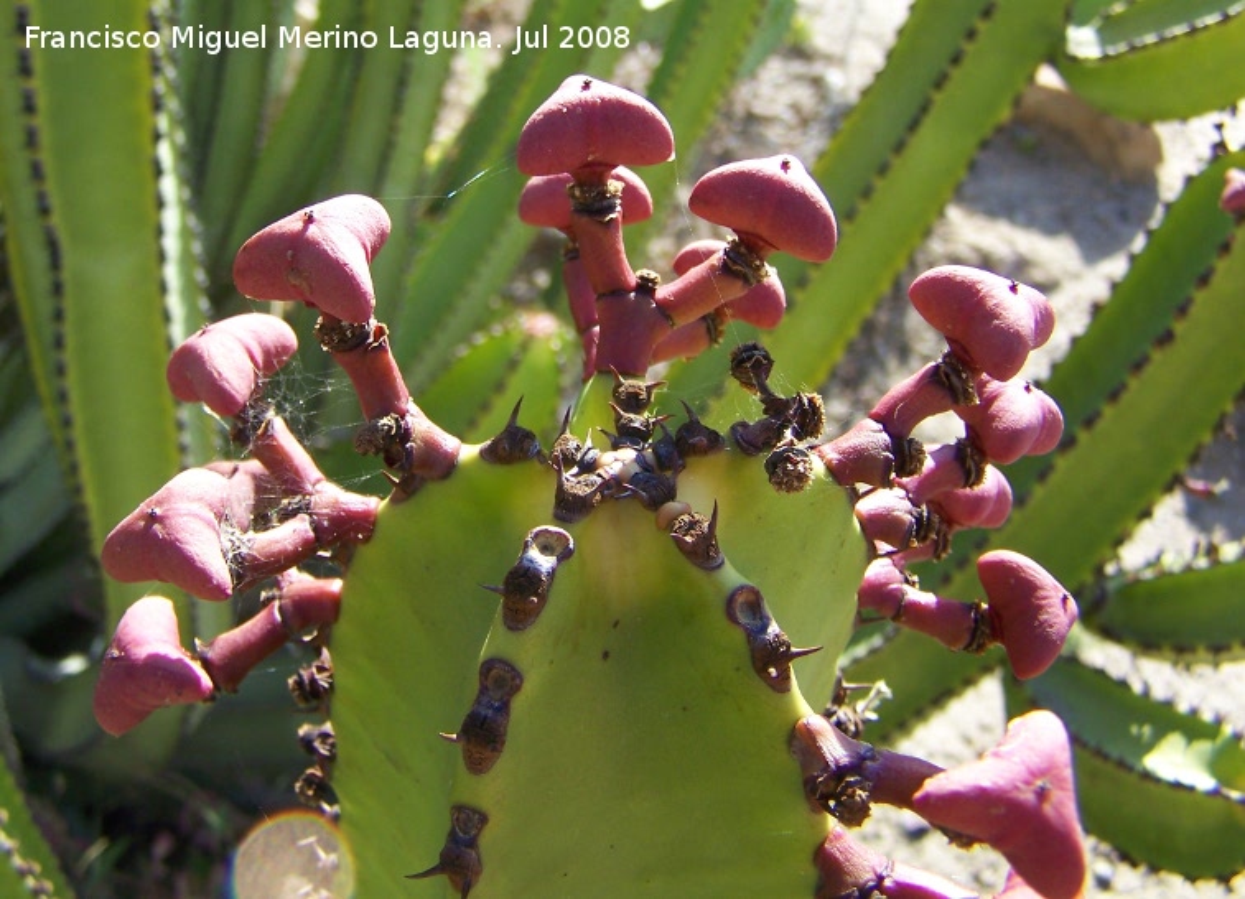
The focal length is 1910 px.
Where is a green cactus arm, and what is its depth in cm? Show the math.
Pixel: (590, 684)
Opposite edges: (338, 723), (847, 634)
Span in the image = √((847 − 338)² + (723 − 634)²) = 517 px
Physical span ≈ 5.2 cm
Distance = focal length × physical span / span in the image = 1910 × 5.2 / 517 = 19.2 cm
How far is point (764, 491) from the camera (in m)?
0.19
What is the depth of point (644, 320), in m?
0.20
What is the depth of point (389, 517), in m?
0.20
